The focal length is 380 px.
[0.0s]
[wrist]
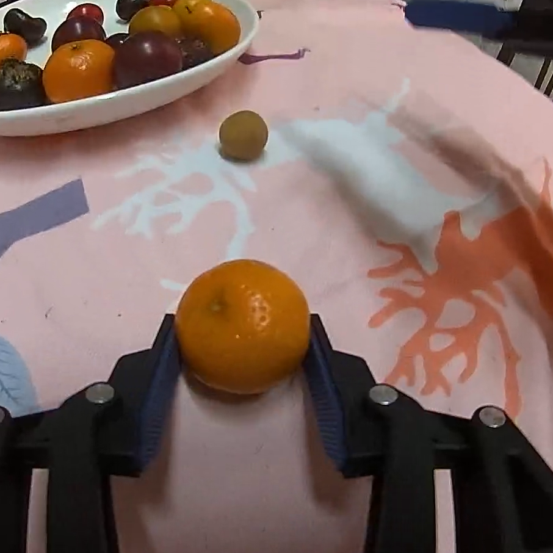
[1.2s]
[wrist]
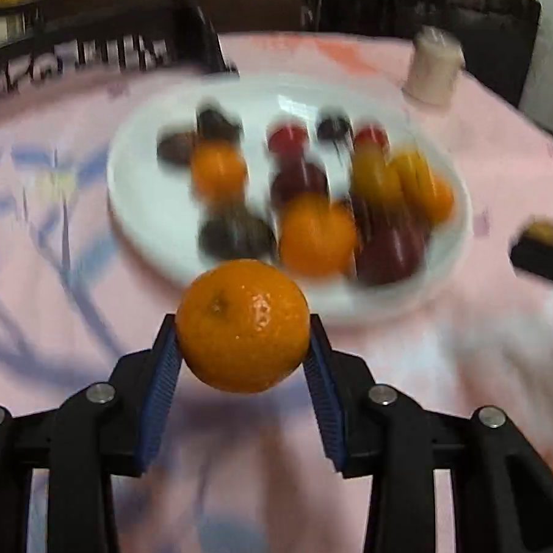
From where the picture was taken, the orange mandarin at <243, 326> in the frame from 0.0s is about 97 mm away.
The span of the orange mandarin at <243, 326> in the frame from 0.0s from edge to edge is 39 mm.
